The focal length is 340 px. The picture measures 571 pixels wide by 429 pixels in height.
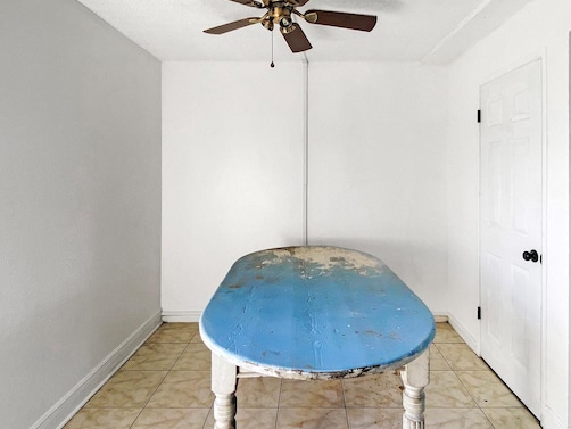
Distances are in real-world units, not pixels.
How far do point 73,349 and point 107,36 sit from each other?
6.63 feet

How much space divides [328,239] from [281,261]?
0.92 metres

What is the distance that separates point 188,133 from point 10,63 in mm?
1609

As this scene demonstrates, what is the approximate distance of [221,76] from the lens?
307cm

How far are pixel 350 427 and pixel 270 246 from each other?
5.28ft

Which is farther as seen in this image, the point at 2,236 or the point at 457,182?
the point at 457,182

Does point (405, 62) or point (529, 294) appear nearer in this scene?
point (529, 294)

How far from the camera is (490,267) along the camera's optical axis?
2.38 meters

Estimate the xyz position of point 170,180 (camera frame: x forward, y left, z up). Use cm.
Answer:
(318, 107, 33)

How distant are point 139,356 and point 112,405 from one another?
1.86 ft

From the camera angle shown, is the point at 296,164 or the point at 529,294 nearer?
the point at 529,294

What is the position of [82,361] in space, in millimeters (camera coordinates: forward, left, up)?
(2176, 1230, -885)

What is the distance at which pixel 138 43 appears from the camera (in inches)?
105

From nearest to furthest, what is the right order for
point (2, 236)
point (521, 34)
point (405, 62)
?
point (2, 236) < point (521, 34) < point (405, 62)

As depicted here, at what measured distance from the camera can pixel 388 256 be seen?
10.2 ft

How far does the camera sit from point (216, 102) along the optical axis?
3.10 metres

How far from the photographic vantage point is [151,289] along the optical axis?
310 cm

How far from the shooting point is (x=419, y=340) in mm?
1175

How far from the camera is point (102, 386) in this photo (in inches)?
92.6

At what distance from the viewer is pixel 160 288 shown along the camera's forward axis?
3.28 meters

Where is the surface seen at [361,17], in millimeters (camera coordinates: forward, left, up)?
(1560, -368, 956)

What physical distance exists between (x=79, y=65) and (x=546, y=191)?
2754 mm

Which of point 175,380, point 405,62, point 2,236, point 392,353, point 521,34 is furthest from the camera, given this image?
point 405,62
